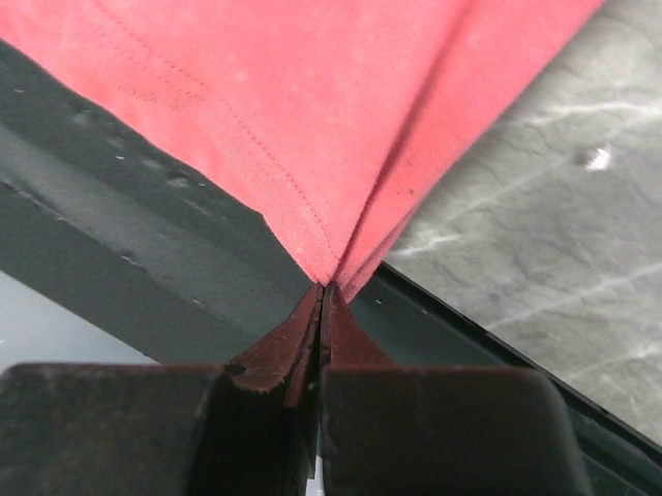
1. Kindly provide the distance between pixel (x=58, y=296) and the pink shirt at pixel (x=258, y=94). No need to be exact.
Around 152 mm, point to point.
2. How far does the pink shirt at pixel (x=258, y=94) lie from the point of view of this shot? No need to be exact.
It's about 134 mm away.
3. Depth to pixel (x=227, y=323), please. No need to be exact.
Estimated at 188 mm.
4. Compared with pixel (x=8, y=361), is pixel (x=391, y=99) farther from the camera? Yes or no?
no
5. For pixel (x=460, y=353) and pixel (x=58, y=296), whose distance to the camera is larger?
I'd go with pixel (x=58, y=296).
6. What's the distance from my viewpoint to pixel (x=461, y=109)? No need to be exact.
Its depth is about 123 mm.
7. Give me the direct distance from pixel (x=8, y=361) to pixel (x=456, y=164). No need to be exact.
Around 279 mm, point to point.
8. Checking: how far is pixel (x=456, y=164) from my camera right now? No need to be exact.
Roughly 135 mm from the viewpoint.
